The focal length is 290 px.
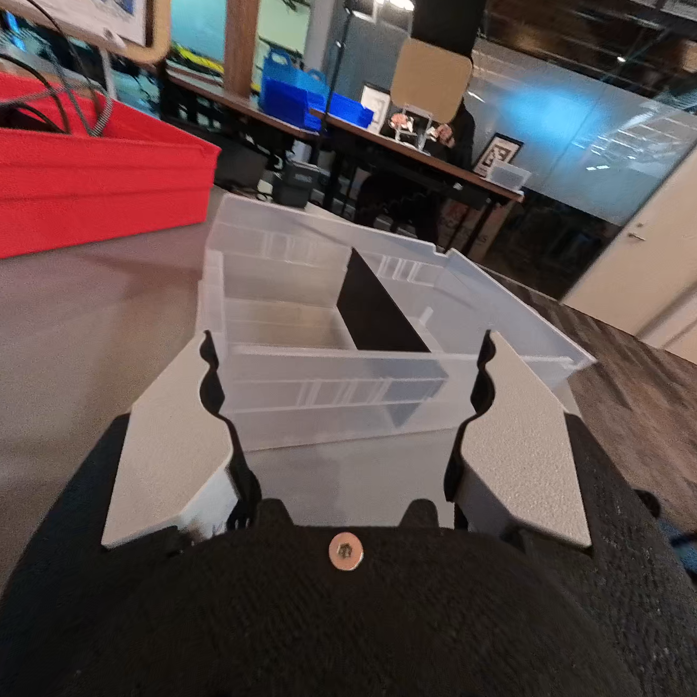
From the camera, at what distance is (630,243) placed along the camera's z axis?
309.1 centimetres

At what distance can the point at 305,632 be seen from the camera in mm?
42

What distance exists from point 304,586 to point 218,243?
0.295 m

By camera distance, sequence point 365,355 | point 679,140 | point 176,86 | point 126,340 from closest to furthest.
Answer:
point 365,355
point 126,340
point 176,86
point 679,140

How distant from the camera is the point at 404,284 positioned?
371 millimetres

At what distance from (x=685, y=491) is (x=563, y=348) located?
84.18 inches

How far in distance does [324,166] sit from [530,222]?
7.874 ft

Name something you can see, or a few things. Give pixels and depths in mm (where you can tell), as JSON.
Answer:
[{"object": "seated person", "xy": [448, 132], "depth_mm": 1819}, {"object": "red bin", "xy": [94, 177], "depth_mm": 277}, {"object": "clear plastic bin", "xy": [331, 384]}, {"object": "black divider", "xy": [371, 313], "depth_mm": 286}]

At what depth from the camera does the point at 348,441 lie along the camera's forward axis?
0.226 metres

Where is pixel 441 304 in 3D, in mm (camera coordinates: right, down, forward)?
(120, -57, 377)

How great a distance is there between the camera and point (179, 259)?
0.345m

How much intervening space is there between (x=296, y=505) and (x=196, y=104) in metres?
2.655

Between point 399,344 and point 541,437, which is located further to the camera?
point 399,344

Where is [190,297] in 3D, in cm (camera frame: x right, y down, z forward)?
(-16.1, -5.2, 29.7)

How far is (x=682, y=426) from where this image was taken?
2079 mm

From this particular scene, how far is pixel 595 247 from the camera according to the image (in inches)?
127.54

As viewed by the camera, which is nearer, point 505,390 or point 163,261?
point 505,390

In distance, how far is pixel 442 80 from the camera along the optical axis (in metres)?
1.329
